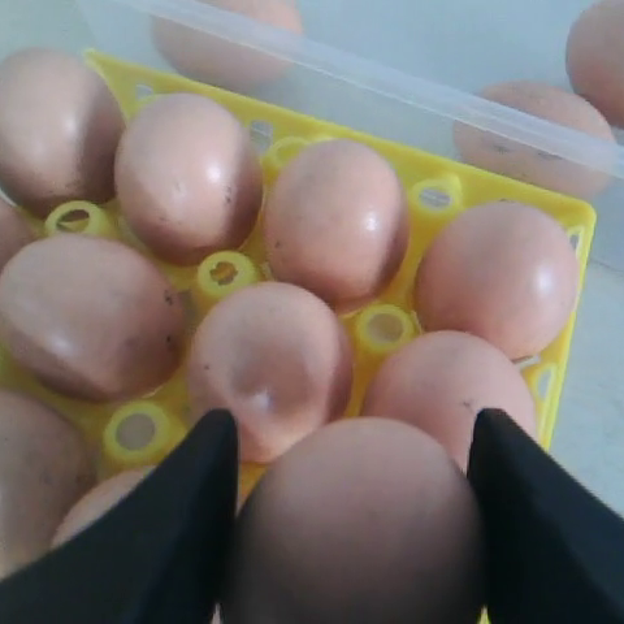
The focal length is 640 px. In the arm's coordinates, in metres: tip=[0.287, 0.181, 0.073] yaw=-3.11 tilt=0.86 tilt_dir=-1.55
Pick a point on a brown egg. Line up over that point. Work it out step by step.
Brown egg: pixel (355, 520)
Going straight down, the gripper lands at: (356, 456)
Error right in the image ≈ -0.001 m
Error up in the image ≈ -0.015 m
Image right, in the arm's axes = (cos(yaw), sin(yaw)) = (cos(-3.11), sin(-3.11)) = (-1.000, -0.032)
Image up, in the arm's axes = (-sin(yaw), cos(yaw)) = (0.032, -1.000)
Move = error right · image right + error up · image up = -0.001 · (-1.000, -0.032) + (-0.015) · (0.032, -1.000) = (0.001, 0.015) m
New position = tip + move = (0.287, 0.181) + (0.001, 0.015) = (0.288, 0.196) m
Length of the move = √(0.001² + 0.015²) = 0.015 m
Already lined up (within 0.02 m)? 0.015 < 0.02, so yes
